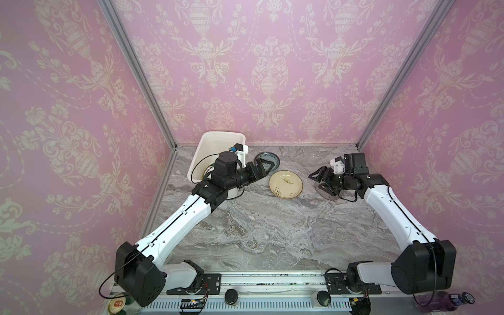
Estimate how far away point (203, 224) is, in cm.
91.2
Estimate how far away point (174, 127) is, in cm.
117.4
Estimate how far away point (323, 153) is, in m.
1.201
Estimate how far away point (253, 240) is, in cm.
86.3
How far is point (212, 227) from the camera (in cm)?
90.2
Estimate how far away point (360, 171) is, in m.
0.638
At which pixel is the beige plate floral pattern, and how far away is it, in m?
(286, 184), 1.045 m
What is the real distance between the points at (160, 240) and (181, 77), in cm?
78.6
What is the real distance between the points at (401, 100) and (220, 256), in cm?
110.2
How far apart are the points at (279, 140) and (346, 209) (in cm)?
56.0
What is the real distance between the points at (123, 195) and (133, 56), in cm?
59.4
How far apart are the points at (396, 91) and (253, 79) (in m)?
0.697
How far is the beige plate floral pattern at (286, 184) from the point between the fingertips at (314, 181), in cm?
23.5
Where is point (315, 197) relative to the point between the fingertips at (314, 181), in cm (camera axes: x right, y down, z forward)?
5.6, 9.7, 17.2
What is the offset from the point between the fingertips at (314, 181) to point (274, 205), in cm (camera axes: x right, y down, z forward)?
-15.6, 13.5, 14.4
